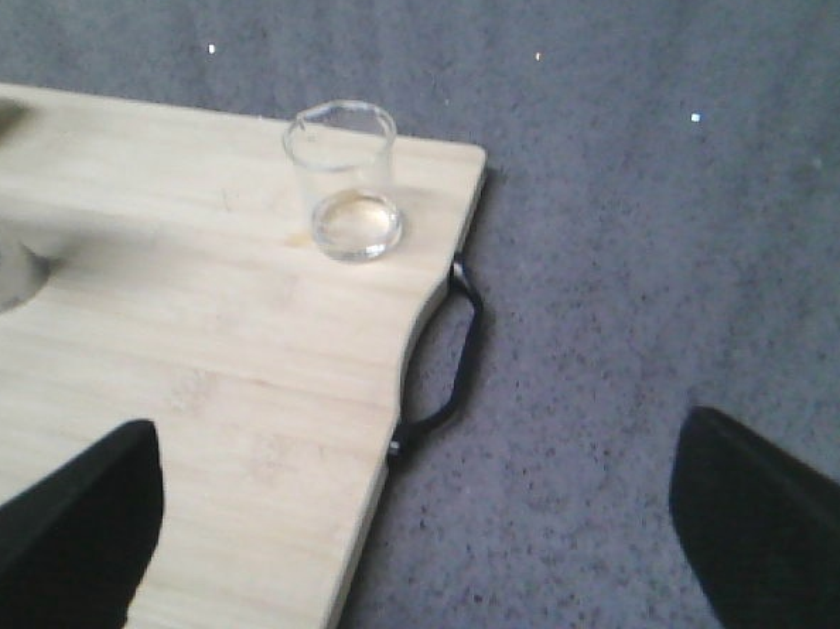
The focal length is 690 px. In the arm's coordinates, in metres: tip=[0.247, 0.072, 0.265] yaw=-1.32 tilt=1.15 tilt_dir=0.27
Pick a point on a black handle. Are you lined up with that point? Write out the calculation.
Black handle: at (446, 354)
Where the gripper would land, going straight down: below the picture
Gap right in the picture ≈ 0.002 m
Gap up in the picture ≈ 0.134 m
Picture right, in the arm's axes = (cos(yaw), sin(yaw)) = (cos(-1.32), sin(-1.32)) = (0.248, -0.969)
Picture up, in the arm's axes = (-sin(yaw), cos(yaw)) = (0.969, 0.248)
Move = gap right × picture right + gap up × picture up = 0.002 × (0.248, -0.969) + 0.134 × (0.969, 0.248) = (0.130, 0.031) m
New position = tip + move = (0.247, 0.072) + (0.130, 0.031) = (0.377, 0.103) m
Distance to move = √(0.130² + 0.031²) = 0.134 m
Lined up (within 0.02 m)? 0.134 ≥ 0.02, so no
